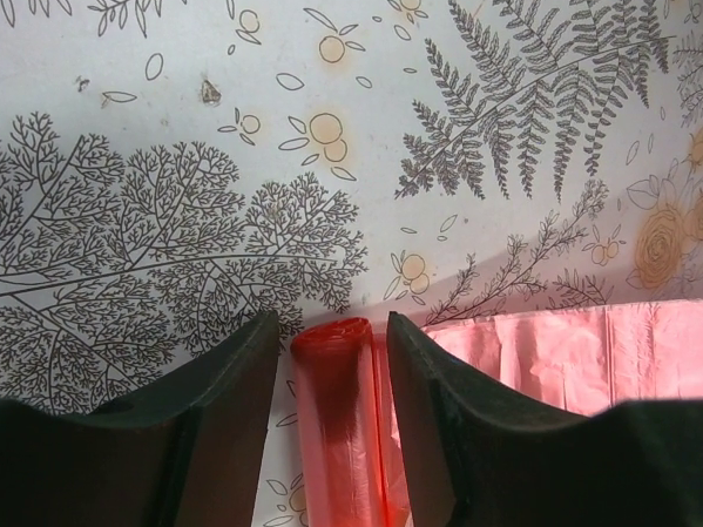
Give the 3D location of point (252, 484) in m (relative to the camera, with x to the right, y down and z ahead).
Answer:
(-0.025, 0.056, 0.115)

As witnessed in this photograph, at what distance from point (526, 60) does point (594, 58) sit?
3.9 centimetres

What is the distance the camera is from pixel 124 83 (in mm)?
119

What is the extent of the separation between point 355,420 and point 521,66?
14.6 cm

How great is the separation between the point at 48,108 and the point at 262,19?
2.47 inches

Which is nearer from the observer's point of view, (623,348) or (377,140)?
(377,140)

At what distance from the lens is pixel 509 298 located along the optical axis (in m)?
0.201

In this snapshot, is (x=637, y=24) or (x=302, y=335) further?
(x=637, y=24)

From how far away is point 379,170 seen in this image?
0.159 m

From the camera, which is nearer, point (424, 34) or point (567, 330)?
point (424, 34)

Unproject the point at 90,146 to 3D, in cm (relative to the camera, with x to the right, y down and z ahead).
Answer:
(-6.9, -3.1, 11.8)

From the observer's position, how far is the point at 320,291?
0.158 meters

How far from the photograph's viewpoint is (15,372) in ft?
0.393

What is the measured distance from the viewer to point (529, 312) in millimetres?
207

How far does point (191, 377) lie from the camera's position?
0.293ft

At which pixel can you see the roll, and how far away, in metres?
[342,440], 0.153 metres

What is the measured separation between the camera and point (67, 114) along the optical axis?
11.5cm

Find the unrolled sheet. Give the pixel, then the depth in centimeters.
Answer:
(579, 356), 22.3 centimeters
